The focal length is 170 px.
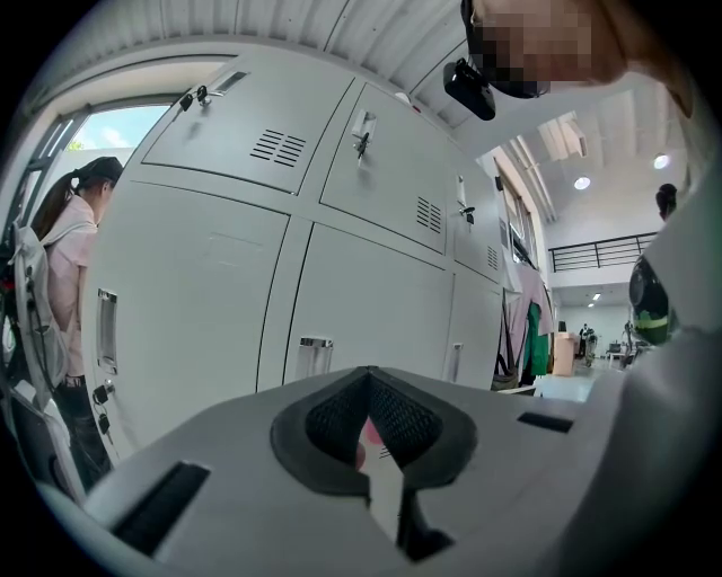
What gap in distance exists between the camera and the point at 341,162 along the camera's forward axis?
0.23 m

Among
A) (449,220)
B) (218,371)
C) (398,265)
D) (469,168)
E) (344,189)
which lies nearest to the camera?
(218,371)

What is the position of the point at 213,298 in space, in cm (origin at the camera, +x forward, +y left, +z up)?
(15.4, 16.6, -1.3)

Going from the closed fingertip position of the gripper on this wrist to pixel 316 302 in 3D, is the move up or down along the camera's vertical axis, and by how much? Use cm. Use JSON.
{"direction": "up", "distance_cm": 3.4}

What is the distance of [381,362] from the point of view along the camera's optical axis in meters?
0.24

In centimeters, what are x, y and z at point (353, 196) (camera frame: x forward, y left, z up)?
(24.0, 1.4, 13.7)

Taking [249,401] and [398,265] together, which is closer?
[249,401]

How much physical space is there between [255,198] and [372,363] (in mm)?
276

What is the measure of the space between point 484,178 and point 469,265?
0.42m

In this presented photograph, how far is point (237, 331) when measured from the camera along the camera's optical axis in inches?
6.46

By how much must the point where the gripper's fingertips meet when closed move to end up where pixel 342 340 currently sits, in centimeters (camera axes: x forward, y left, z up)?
(11.0, 3.5, -1.9)

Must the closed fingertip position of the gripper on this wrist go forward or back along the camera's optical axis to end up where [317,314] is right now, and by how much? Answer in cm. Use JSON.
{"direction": "forward", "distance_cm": 9.8}

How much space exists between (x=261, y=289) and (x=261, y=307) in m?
0.02

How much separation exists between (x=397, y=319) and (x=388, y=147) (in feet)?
1.09

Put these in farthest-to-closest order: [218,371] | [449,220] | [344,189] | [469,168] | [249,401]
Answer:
1. [469,168]
2. [449,220]
3. [344,189]
4. [218,371]
5. [249,401]

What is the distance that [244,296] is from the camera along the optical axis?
170 mm

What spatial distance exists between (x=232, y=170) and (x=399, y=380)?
0.952 feet

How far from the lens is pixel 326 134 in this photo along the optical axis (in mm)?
224

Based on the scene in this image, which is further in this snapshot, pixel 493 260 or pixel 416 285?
pixel 493 260

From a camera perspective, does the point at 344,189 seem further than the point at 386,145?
No

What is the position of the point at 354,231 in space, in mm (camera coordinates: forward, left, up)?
(238, 11, 80)

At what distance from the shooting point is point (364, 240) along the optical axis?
9.62 inches

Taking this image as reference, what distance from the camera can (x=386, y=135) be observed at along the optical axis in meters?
0.28

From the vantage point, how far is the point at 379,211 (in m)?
0.26

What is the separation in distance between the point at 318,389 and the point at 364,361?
0.541ft

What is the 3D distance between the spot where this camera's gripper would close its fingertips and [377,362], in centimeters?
14.6

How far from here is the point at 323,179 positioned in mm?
220
